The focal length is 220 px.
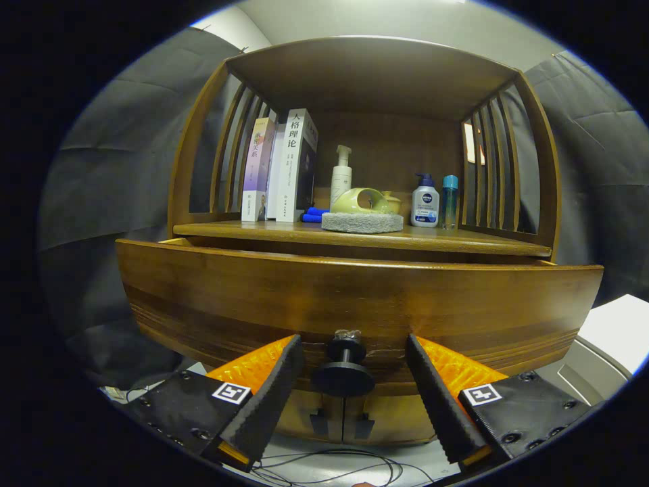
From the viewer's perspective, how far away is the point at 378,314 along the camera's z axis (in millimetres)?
137

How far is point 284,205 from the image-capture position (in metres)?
0.39

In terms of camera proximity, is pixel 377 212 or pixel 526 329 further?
pixel 377 212

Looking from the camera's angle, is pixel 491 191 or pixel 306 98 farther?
pixel 306 98

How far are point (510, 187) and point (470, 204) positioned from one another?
0.19m

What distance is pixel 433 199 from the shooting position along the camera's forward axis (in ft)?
1.45

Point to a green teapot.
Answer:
[363,201]

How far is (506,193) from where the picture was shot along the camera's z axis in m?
0.30

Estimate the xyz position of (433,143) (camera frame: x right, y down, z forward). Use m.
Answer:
(0.286, -0.325, 0.503)

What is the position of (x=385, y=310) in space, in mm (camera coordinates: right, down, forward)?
(39, 51, 136)

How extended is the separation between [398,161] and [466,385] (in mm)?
582

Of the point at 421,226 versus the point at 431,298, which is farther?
the point at 421,226

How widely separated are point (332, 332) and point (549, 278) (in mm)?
184

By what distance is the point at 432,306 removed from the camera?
0.13 metres

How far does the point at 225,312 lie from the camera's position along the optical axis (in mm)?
161

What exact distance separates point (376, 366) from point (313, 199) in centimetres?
48.1

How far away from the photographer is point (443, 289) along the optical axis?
0.13m

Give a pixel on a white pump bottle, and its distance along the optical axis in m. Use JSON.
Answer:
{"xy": [341, 176], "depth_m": 0.453}

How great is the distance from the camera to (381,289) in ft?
0.44

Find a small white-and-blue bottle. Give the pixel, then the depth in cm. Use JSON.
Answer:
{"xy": [424, 201], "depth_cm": 44.4}
